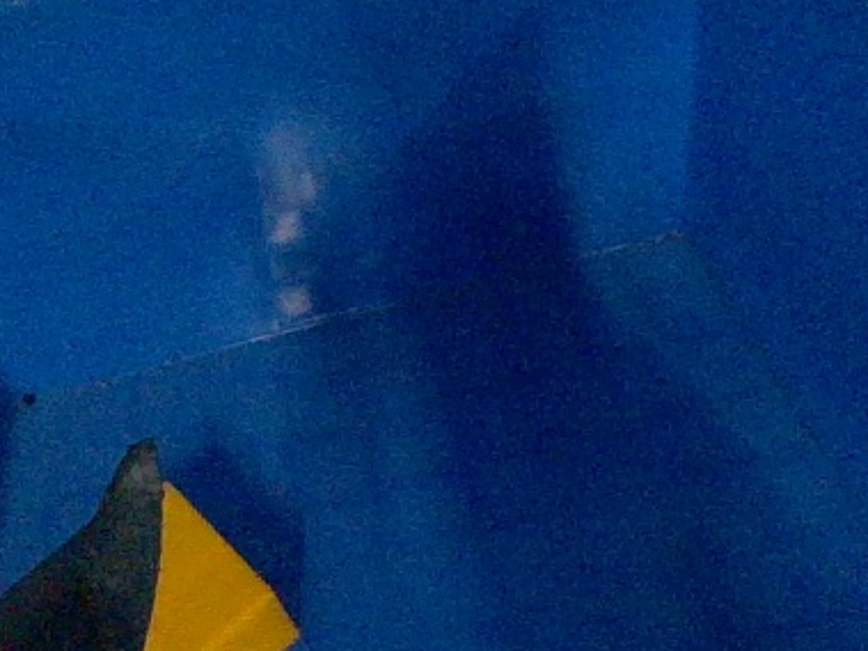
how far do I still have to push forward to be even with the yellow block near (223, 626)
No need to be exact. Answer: About 11 cm.
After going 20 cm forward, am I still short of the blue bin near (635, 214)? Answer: yep
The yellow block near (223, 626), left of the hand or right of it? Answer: I'm going with left.
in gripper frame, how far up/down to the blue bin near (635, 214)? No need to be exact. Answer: Move the gripper 9 cm down.
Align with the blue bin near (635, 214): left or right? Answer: Right, no doubt.
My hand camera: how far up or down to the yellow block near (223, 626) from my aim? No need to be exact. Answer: The yellow block near (223, 626) is 14 cm down.
